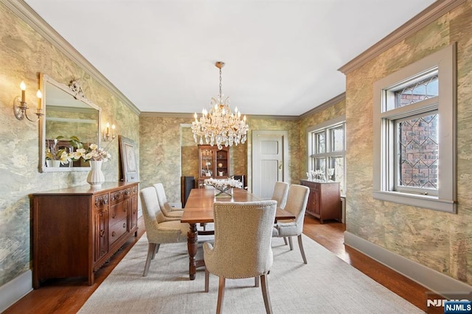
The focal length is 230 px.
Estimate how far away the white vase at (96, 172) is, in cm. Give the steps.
Endpoints: (96, 160), (95, 187)
Physical size ≈ 35.0 cm
Size in pixels = √((96 − 95)² + (187 − 160)²) = 27 px
Depth = focal length × physical size / size in pixels = 230 × 35.0 / 27 = 298.1 cm
